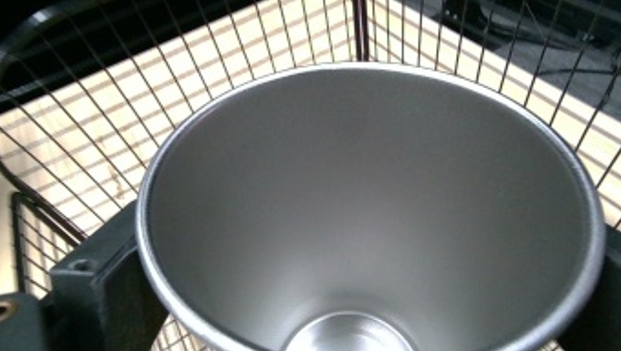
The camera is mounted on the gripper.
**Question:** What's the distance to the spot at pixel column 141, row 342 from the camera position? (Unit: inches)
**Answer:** about 2.9in

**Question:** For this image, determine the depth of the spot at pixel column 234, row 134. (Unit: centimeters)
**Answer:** about 9.2cm

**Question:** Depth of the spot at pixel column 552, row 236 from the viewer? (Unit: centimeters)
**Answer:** about 6.9cm

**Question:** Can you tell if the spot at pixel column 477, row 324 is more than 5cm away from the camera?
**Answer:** yes

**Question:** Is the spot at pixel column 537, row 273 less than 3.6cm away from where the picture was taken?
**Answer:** no

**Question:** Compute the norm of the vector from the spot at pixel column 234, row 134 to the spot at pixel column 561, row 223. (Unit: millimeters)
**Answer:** about 67mm

